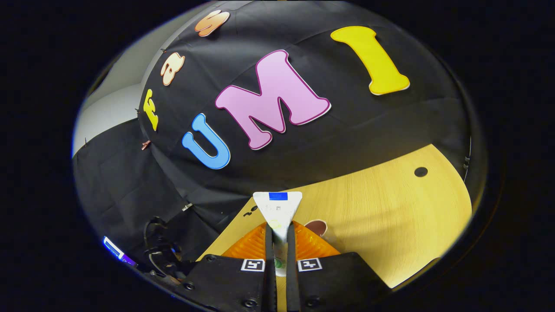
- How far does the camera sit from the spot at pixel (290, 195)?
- Looks like 0.139 m.
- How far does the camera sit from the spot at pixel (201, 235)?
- Looks like 0.887 m.
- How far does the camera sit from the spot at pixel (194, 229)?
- Looks like 0.874 m.
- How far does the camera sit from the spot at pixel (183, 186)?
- Looks like 0.973 m.
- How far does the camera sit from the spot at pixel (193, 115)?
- Looks like 0.572 m.
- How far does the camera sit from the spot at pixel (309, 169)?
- Looks like 0.623 m.
